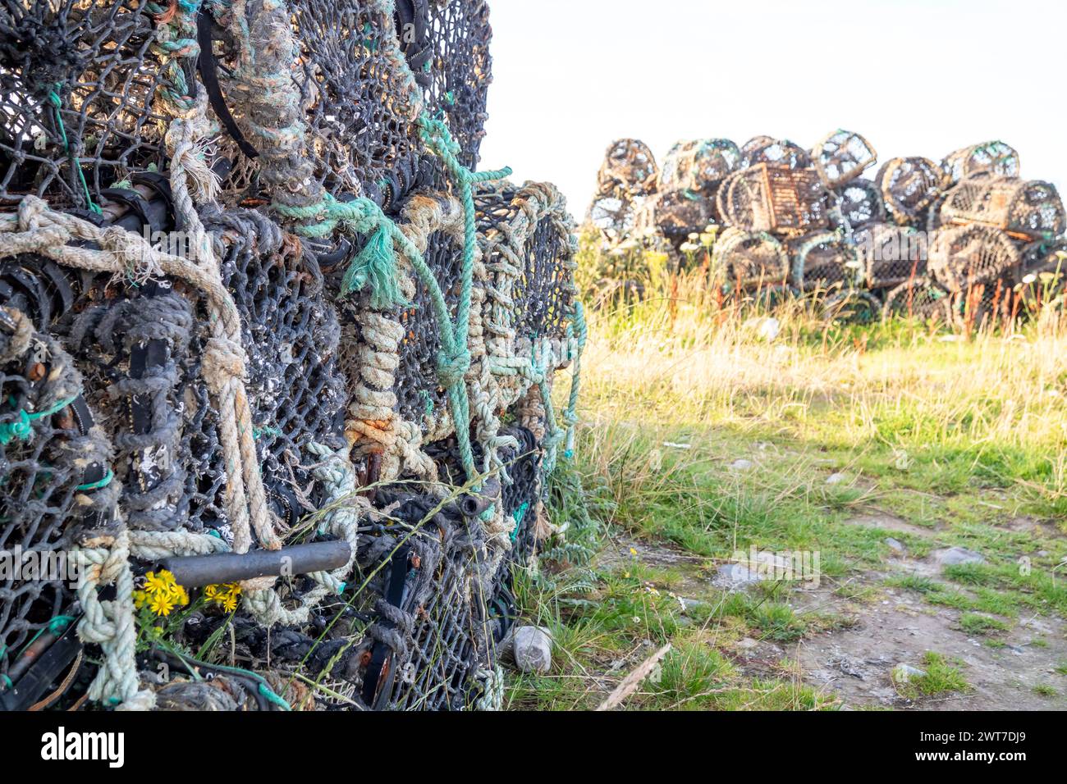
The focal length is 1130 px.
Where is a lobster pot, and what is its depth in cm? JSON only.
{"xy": [523, 270], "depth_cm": 194.7}
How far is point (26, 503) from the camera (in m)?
1.127
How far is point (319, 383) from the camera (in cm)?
141.7
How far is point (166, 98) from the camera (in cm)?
126.5
